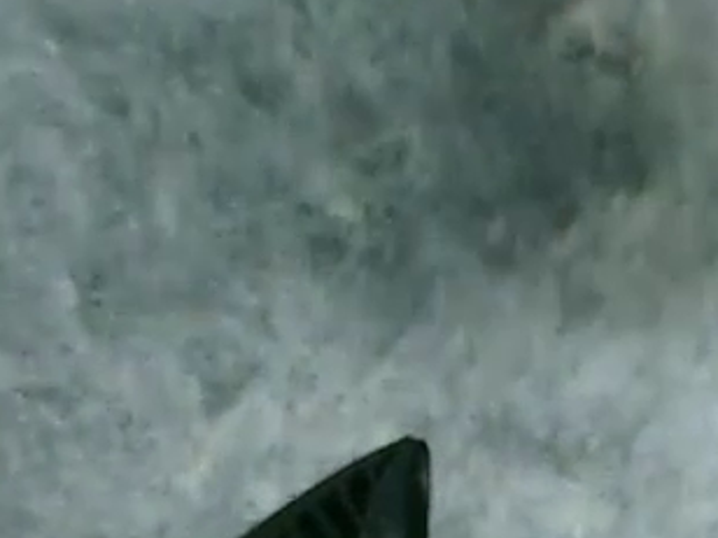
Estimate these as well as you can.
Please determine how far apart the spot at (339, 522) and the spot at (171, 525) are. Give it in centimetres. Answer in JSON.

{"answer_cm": 5.1}

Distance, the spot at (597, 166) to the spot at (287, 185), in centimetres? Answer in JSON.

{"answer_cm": 4.5}

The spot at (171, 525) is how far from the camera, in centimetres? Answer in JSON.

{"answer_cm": 15.7}

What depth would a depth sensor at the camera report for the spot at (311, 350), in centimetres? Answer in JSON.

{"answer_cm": 15.5}

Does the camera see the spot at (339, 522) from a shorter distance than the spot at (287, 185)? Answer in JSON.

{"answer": true}

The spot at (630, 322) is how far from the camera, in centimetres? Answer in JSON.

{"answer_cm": 15.1}

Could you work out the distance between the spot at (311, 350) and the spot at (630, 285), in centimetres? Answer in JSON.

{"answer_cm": 4.8}

